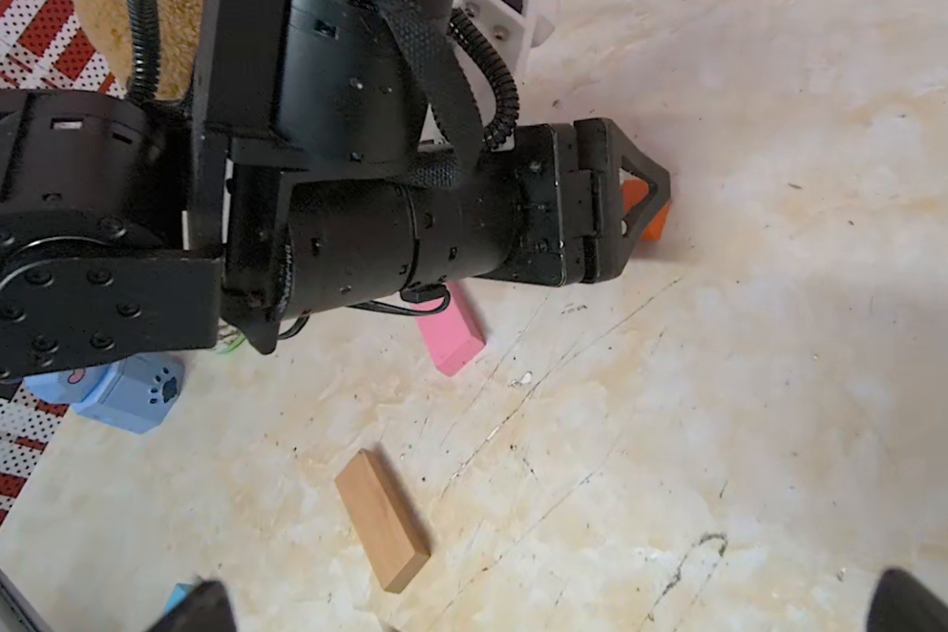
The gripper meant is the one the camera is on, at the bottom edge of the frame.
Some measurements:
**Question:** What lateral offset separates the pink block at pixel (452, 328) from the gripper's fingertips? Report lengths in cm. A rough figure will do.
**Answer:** 5 to the left

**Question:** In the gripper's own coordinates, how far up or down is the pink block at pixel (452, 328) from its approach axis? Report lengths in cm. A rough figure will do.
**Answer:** 12 down

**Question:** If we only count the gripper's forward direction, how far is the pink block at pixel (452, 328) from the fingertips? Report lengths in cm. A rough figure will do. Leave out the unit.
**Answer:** 26

